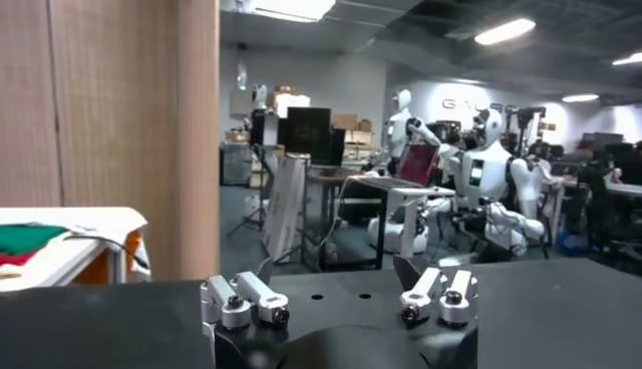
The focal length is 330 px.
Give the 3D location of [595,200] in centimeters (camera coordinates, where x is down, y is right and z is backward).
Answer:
(12.9, 247.0, -293.9)

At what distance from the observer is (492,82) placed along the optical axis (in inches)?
275.86

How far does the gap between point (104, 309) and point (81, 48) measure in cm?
141.9

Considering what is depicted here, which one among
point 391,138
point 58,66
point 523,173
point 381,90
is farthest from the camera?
point 381,90

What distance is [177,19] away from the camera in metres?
1.648

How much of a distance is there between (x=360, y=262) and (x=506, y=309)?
89.90 inches

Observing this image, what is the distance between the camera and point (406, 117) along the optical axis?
3057 mm

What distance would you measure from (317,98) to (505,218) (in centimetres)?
627.0

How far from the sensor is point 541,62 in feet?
21.990

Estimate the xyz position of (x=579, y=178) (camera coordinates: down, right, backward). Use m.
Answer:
(-0.063, 2.412, -3.050)

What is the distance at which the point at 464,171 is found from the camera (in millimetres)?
2096

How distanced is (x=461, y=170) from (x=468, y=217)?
603mm

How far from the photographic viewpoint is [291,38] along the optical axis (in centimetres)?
712.2

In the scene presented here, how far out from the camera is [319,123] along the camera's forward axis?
229.0 centimetres

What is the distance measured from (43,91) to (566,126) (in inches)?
321.57

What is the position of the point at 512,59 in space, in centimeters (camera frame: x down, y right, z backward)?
(-263.3, 398.9, -683.0)

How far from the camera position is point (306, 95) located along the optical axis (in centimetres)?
744.7

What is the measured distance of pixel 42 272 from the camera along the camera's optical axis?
1.896 ft

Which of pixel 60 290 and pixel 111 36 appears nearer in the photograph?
pixel 60 290

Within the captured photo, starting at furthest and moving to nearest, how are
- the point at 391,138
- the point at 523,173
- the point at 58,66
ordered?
the point at 391,138
the point at 523,173
the point at 58,66

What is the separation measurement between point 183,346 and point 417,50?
7719 millimetres

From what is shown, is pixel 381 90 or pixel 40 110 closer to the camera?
pixel 40 110
